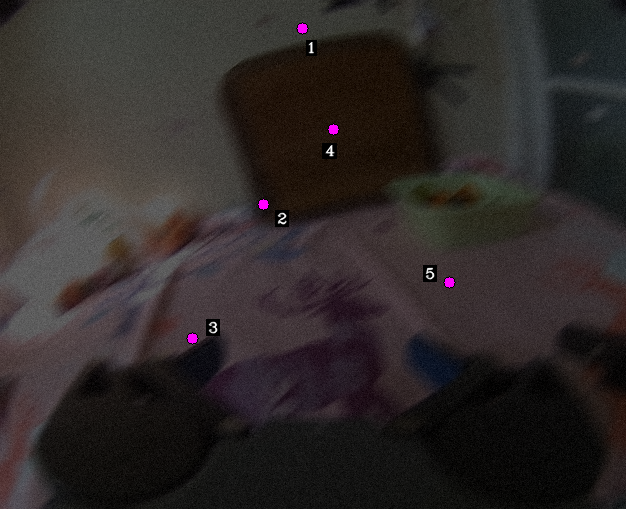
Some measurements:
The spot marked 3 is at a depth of 23.7 cm.
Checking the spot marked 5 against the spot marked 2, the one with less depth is the spot marked 5.
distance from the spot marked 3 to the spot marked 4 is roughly 42.8 cm
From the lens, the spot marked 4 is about 49.1 cm away.
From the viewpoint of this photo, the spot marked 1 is 40.2 cm away.
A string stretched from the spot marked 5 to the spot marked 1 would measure 50.4 cm.
